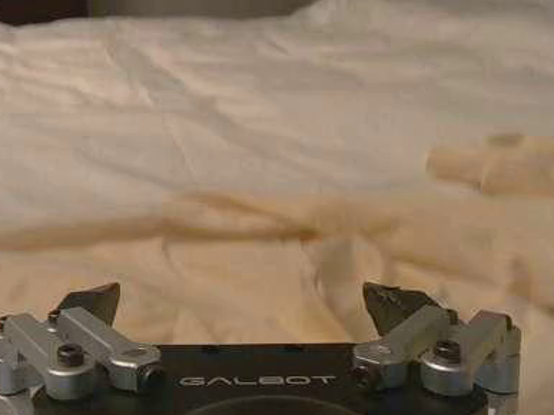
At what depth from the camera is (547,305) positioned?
0.341 meters

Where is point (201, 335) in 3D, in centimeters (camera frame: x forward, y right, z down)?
(27.7, -3.7, 6.2)

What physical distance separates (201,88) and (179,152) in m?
0.285

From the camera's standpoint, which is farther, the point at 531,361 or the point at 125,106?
the point at 125,106

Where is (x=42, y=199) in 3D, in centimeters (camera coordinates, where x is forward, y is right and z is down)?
(45.7, -19.8, -0.6)

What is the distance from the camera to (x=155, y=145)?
1.852 feet

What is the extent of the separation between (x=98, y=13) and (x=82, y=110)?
2.917 metres

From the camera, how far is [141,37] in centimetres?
125.6

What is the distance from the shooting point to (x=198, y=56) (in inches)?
41.20

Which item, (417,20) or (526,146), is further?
(417,20)

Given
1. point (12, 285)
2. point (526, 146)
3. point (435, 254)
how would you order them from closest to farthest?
point (12, 285) → point (435, 254) → point (526, 146)

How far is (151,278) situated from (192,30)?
1159 mm

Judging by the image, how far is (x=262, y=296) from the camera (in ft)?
1.003

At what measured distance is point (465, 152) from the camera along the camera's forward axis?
534 mm

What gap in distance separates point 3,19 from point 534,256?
9.439 feet

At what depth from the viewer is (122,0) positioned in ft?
10.851

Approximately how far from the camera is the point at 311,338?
0.270 m

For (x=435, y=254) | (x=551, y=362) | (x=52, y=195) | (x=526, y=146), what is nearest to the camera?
(x=551, y=362)

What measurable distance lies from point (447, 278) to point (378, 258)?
1.69 inches

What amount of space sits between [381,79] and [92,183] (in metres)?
0.531

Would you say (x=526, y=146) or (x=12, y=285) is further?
(x=526, y=146)

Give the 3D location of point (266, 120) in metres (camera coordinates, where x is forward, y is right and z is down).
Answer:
(0.673, -0.013, -0.104)

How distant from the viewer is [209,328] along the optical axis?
0.283 metres
